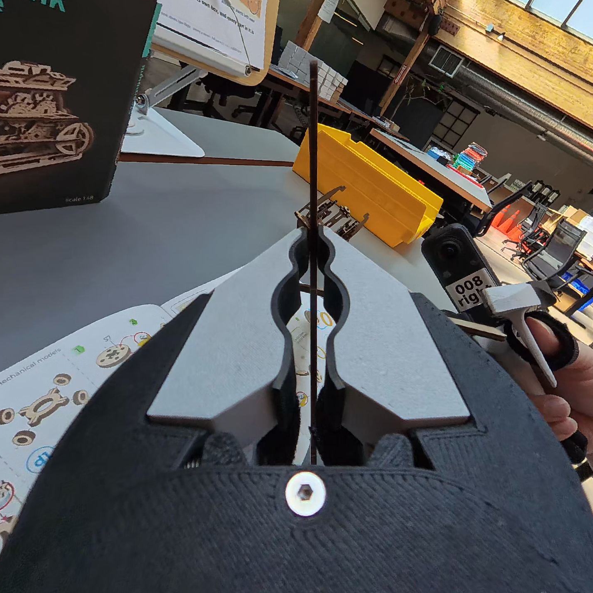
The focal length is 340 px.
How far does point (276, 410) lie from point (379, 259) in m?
0.497

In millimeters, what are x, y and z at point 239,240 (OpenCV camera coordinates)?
(-62, -66, 376)

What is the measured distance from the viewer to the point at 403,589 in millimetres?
45

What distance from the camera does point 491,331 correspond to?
23.3 centimetres

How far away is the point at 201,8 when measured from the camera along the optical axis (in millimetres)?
340

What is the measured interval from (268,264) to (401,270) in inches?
19.03

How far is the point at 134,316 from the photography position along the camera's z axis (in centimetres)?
21.9

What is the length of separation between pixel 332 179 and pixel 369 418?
0.616 m

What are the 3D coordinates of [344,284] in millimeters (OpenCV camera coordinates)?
(15, -4, 99)

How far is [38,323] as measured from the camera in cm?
20.5

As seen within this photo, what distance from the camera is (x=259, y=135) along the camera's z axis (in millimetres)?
751

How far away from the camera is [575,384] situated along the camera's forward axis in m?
0.239

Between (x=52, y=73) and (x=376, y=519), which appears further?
(x=52, y=73)

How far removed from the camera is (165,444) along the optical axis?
2.58 inches

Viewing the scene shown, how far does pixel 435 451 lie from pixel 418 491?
1.0cm

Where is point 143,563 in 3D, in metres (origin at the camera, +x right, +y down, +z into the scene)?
(-0.019, 0.034, 0.049)

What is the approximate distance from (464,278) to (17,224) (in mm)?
359

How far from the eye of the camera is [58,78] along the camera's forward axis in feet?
0.671

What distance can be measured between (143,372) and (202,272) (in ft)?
0.773
